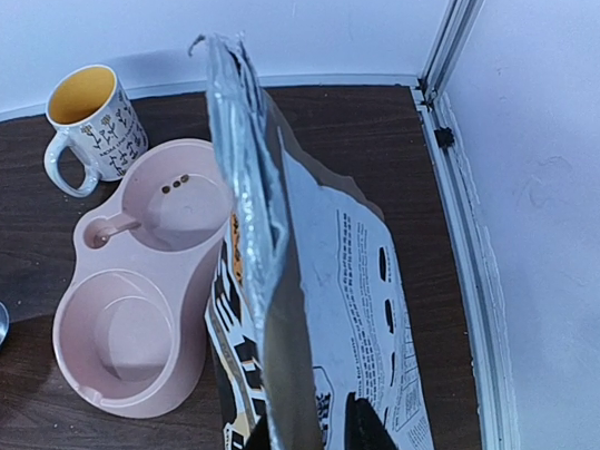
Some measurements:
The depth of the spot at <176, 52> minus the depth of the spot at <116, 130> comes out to 0.094 meters.
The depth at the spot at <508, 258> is 0.392 meters.
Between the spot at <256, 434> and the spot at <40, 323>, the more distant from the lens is the spot at <40, 323>.
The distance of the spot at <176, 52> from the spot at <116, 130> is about 0.164 meters.
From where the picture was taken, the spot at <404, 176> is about 0.439 meters away.
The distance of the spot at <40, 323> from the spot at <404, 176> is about 0.466 meters.
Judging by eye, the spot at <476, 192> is 0.458 meters from the camera.
